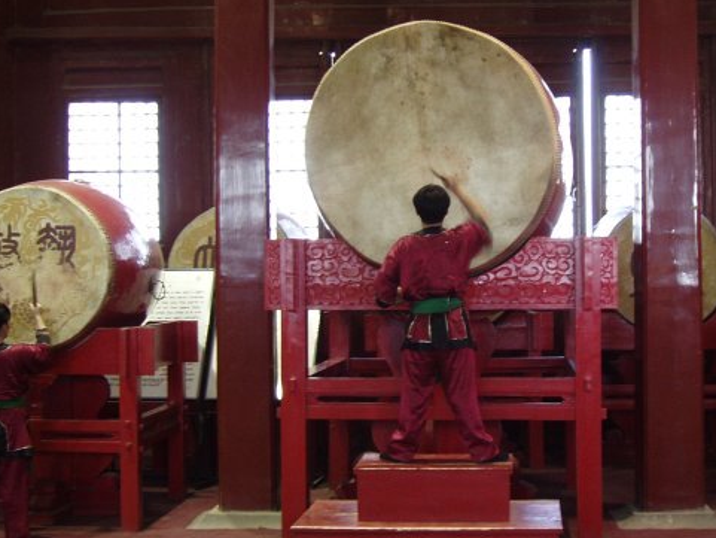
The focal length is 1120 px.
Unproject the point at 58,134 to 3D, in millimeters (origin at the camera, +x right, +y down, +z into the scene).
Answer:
(-2391, -1073, 9136)

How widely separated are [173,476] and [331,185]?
2.18 m

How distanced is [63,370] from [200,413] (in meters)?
1.55

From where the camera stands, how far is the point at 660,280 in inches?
213

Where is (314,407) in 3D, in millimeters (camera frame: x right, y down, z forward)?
(-194, 627, 5096)

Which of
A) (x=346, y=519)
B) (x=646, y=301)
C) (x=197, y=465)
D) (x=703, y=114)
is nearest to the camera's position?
(x=346, y=519)

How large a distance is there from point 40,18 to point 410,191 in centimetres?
519

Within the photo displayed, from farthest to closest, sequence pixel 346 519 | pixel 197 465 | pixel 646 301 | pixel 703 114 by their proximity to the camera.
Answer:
pixel 703 114, pixel 197 465, pixel 646 301, pixel 346 519

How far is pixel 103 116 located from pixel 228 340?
4.11 metres

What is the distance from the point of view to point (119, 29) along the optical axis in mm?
8976

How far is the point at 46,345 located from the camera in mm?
5356

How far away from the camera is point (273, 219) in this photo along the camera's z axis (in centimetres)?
574

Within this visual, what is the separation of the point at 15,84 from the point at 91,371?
4205 mm

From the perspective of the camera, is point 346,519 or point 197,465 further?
point 197,465

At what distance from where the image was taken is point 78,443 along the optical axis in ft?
18.4

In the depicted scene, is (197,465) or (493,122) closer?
(493,122)

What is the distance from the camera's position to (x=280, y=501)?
584 cm

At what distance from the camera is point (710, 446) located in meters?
7.32

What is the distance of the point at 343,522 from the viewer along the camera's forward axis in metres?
4.49

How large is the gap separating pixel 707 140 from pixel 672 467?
3.88 metres

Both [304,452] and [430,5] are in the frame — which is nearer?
[304,452]

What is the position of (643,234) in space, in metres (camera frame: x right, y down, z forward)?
(1.40, -0.17, 5.44)

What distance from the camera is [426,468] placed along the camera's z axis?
174 inches
